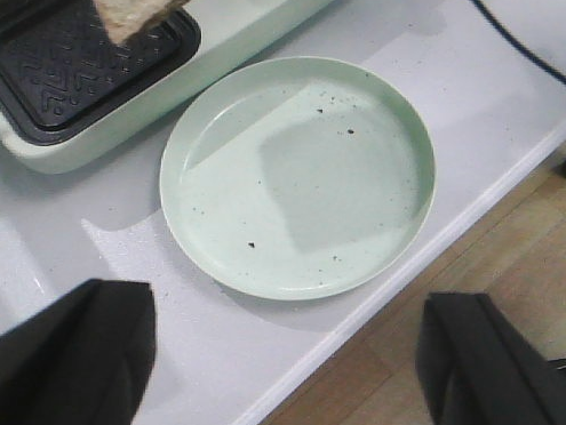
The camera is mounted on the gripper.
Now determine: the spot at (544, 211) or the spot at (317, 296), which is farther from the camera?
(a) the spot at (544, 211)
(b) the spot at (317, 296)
a

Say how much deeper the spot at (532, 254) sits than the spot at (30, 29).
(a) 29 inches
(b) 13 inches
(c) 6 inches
a

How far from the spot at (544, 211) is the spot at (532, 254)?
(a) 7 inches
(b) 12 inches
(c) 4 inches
c

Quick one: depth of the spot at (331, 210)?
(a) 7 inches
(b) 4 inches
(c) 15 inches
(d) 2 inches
c

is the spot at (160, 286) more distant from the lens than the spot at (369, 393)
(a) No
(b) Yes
a

